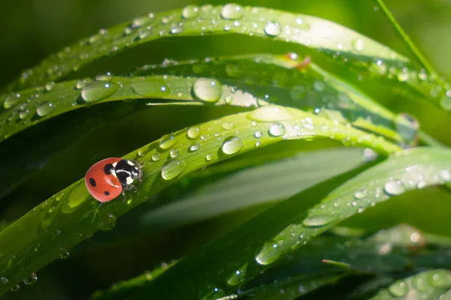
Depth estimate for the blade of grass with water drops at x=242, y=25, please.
About 6.7 centimetres.
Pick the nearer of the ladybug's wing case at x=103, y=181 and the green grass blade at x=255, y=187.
Pretty sure it's the ladybug's wing case.
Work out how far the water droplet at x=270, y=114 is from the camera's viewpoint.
Close to 6.0 centimetres.
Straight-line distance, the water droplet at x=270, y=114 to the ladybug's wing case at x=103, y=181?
2.1 centimetres or so.
